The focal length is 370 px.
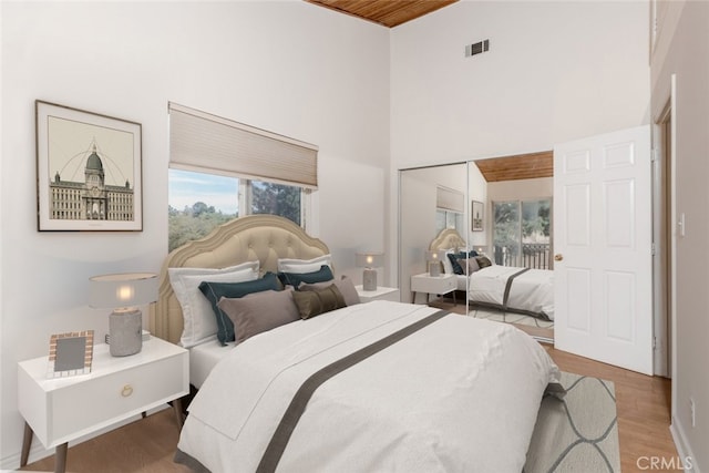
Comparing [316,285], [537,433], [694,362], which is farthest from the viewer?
[316,285]

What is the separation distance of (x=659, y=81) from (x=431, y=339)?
2698mm

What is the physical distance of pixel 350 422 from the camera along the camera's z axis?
1.39 m

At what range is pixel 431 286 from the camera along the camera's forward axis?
15.3ft

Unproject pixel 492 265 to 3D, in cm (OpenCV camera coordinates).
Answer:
(159, 33, 425)

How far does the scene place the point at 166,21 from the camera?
2580 mm

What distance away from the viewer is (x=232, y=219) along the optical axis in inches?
123

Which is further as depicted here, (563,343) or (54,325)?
(563,343)

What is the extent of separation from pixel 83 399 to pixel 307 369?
3.44ft

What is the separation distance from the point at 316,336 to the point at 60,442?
125 cm

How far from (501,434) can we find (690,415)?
1241 millimetres

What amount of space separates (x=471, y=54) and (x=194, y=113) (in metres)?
3.24

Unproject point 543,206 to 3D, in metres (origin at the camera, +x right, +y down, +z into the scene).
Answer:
(1.99, -0.32, 3.88)

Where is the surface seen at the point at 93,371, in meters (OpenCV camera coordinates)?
(-1.26, 0.65, 1.78)

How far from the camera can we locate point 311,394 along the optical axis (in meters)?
1.54

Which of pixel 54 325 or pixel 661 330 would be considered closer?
pixel 54 325

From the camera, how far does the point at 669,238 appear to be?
3.10 metres

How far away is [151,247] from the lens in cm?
252

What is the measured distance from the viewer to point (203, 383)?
2084 mm

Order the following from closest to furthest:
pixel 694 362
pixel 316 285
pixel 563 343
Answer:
pixel 694 362
pixel 316 285
pixel 563 343

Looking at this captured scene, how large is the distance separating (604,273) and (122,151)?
4.00 metres

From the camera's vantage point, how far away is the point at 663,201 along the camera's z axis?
316cm

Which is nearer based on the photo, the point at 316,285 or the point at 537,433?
the point at 537,433
